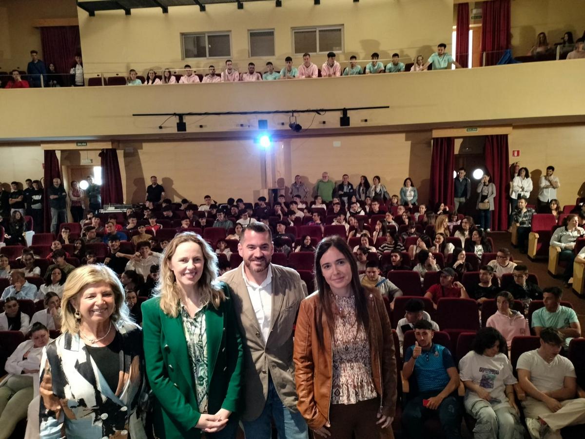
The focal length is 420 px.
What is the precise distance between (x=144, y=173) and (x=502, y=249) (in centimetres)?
905

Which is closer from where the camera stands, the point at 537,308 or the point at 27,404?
the point at 27,404

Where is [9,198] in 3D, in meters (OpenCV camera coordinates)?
(-6.99, -0.51, 10.47)

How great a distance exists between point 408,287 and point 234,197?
7.08 m

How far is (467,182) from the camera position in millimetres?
9750

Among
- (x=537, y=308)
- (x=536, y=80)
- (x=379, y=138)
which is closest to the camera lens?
(x=537, y=308)

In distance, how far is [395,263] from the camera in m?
5.39

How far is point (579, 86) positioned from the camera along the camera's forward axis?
856cm

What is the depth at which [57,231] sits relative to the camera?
10.2m

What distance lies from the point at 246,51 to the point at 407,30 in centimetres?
402

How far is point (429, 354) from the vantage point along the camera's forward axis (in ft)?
9.97

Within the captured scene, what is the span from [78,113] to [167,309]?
9587 millimetres

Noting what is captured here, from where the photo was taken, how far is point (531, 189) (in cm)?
947

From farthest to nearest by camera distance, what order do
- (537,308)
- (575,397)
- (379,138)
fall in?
(379,138) > (537,308) > (575,397)

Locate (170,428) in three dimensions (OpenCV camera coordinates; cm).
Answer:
(-53, 90, 183)

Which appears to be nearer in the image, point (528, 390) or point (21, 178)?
point (528, 390)

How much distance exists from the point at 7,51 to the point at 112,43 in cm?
374

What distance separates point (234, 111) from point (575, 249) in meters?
7.09

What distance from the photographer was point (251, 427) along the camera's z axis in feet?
6.66

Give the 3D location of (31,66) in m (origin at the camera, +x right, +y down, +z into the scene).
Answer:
(-6.80, -3.98, 11.04)

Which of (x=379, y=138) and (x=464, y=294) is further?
(x=379, y=138)

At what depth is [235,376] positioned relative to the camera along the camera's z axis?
6.25 ft

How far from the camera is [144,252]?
5.84m
